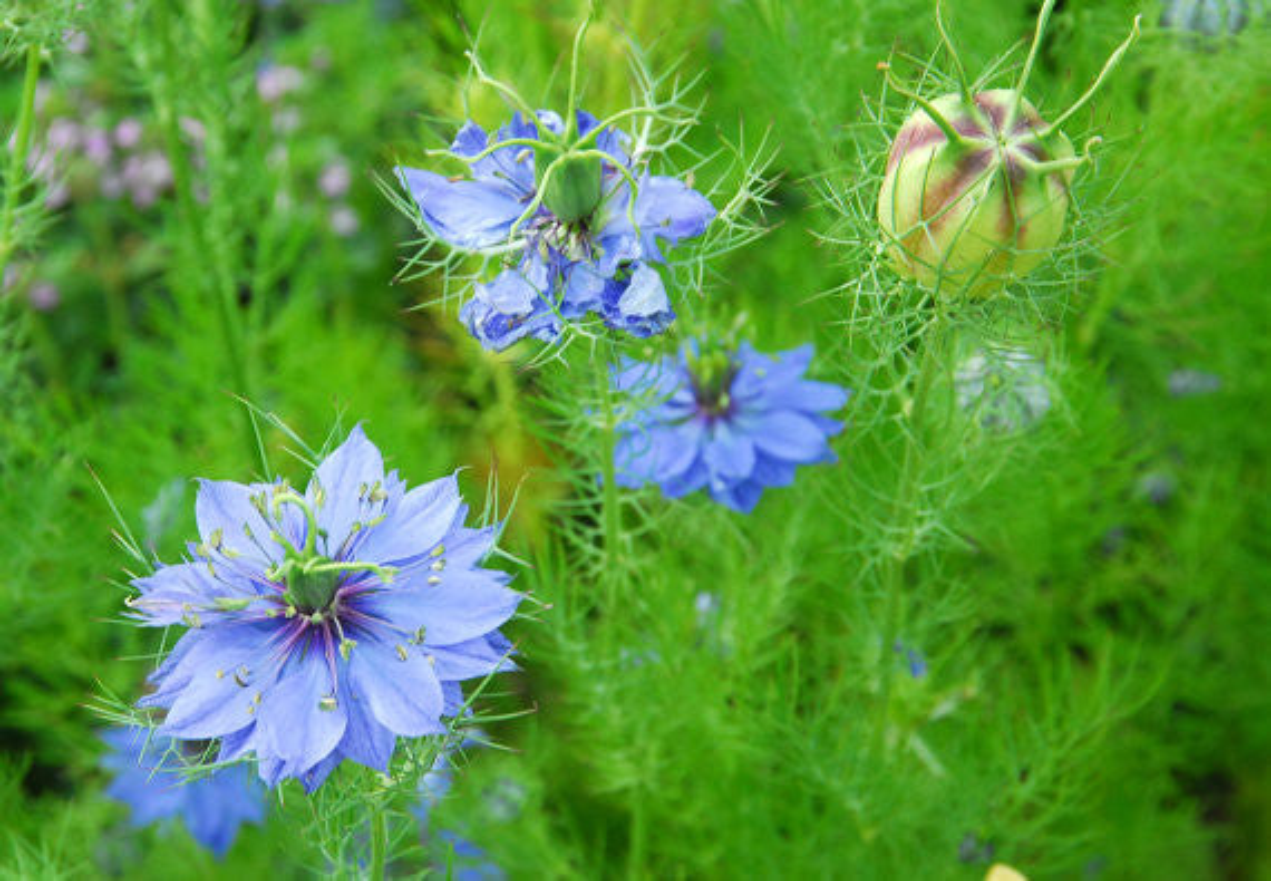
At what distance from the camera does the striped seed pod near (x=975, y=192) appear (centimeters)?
The depth is 20.0 cm.

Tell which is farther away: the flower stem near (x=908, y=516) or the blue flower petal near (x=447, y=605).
The flower stem is farther.

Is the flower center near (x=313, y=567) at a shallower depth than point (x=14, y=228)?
yes

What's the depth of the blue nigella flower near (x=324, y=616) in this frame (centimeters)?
Maybe 20.3 cm.

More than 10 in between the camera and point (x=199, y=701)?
no

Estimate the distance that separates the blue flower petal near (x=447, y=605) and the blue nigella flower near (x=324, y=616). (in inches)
About 0.5 in.

